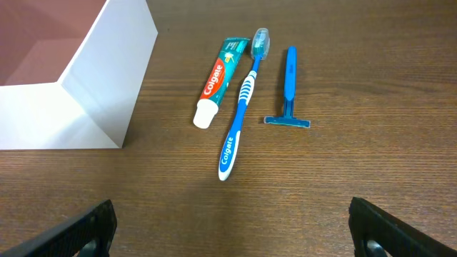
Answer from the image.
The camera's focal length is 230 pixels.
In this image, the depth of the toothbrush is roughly 27.0 cm.
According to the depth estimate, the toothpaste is 28.7 cm from the camera.
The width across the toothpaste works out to 2.2 cm.
